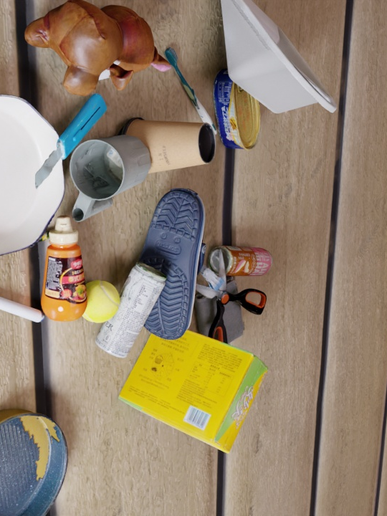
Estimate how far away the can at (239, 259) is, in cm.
127.7
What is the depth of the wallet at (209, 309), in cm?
127.4
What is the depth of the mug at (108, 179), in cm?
95.0
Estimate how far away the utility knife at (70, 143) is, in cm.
88.7
